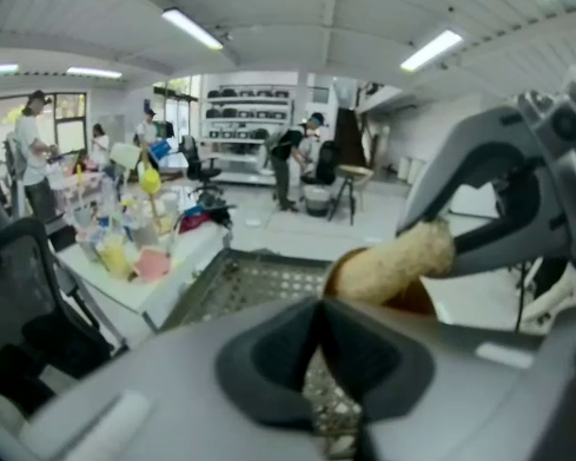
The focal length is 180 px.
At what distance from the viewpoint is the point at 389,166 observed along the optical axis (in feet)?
15.21

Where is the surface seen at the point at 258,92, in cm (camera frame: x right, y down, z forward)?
(-69.0, -273.7, 296.7)

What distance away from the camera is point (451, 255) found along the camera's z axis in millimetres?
61

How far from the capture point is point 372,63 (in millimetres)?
2198

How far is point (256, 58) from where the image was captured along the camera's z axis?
2.75 metres

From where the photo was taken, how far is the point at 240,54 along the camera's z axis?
2.60 metres

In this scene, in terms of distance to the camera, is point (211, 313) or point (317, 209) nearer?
point (211, 313)

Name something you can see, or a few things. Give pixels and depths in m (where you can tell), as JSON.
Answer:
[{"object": "bowl", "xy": [417, 298]}, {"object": "cluttered table", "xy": [128, 249]}, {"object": "scrubber", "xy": [392, 262], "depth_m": 0.076}]

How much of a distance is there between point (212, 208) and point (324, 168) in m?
2.58

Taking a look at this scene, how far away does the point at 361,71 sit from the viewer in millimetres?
2567

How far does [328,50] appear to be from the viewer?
2.08 meters

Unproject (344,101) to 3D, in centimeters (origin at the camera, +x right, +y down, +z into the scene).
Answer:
(139.5, -336.1, 374.3)

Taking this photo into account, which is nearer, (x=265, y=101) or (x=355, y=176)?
(x=355, y=176)

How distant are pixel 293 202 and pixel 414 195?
284.1 centimetres

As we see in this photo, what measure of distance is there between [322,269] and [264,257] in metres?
0.24

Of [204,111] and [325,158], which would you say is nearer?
[325,158]

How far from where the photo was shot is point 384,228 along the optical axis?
232.3 centimetres

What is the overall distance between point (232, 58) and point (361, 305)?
14.611 feet
